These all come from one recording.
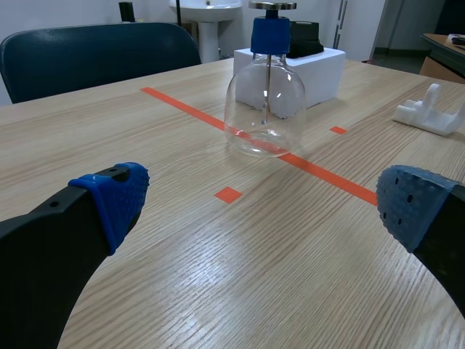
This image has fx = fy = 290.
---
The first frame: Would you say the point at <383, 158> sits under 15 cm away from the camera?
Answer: No
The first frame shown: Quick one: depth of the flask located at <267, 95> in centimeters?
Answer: 29.3 cm
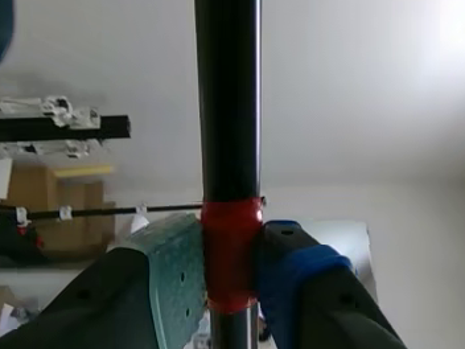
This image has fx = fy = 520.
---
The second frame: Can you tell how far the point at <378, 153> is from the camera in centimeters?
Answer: 248.7 cm
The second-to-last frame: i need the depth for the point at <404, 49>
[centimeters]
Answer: 386.5 cm
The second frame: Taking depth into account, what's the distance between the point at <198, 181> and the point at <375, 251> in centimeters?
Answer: 100.6 cm
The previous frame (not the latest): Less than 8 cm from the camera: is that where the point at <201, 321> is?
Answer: No
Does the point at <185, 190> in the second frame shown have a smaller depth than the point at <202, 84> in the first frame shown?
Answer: No
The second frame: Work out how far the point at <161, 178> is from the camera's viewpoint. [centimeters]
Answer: 263.3 cm
